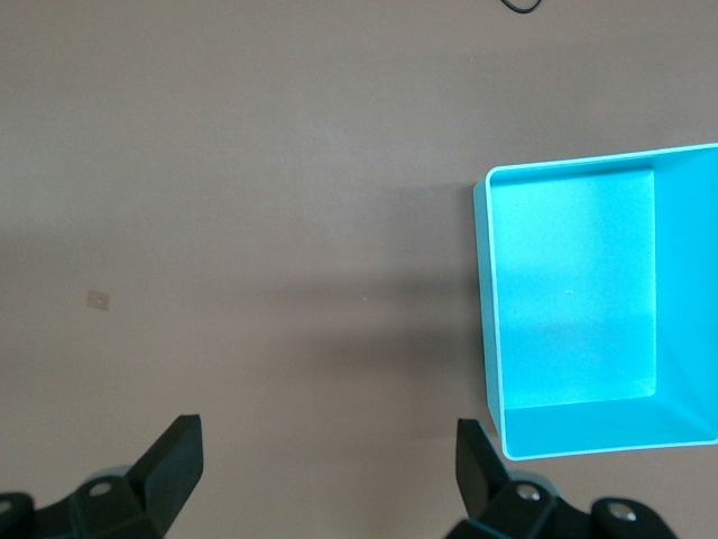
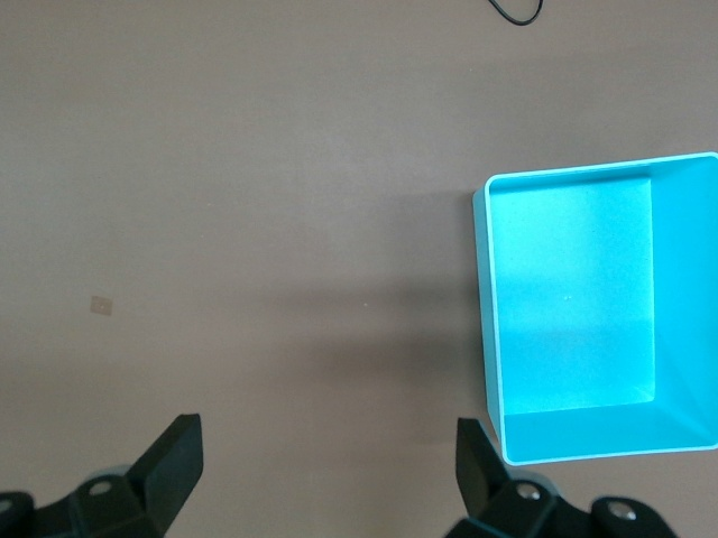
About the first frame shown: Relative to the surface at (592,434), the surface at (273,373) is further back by 8 cm.
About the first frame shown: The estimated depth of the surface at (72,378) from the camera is 58 cm.
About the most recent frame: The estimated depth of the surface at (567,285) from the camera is 55 cm.
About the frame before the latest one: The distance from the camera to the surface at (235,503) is 60 cm.
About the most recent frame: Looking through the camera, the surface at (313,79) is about 53 cm away.
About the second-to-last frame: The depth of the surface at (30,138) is 54 cm.
